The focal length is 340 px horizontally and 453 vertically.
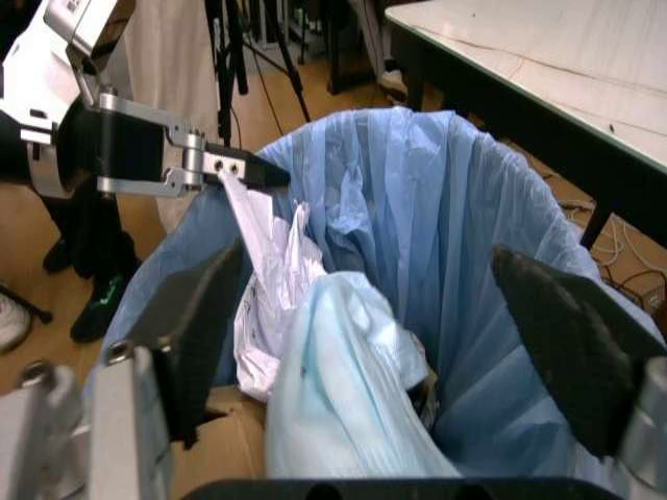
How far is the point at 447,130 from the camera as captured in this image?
20.3 centimetres

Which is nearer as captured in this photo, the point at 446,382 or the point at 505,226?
the point at 505,226

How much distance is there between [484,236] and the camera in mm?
196

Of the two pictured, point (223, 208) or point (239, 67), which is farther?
point (239, 67)

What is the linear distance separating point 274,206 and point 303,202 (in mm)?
22

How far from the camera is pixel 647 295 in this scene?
1.170m

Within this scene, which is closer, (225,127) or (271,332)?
(271,332)

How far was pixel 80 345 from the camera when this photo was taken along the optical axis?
1157mm

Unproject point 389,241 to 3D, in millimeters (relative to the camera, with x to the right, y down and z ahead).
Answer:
(44, -6, 252)

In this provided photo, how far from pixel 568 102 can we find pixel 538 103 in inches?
0.90

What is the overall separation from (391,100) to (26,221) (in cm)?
204.4

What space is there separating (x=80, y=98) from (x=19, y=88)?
25 mm

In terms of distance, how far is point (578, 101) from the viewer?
0.294 meters

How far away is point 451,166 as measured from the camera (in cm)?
20.6

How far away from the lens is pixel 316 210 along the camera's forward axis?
257 mm

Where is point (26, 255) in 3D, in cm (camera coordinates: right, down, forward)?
(-131.3, 1.0, 145.3)

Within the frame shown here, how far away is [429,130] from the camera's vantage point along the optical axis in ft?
0.698

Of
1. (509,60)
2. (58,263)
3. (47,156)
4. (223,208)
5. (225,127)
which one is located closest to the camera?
(47,156)

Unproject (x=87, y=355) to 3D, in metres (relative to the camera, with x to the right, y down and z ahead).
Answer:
(-0.814, 0.259, 1.125)

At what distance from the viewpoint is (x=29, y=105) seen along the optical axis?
0.566ft

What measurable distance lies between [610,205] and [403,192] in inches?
6.95

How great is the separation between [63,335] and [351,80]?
1926 millimetres

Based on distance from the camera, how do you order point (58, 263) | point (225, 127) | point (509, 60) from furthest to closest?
point (58, 263) > point (225, 127) > point (509, 60)
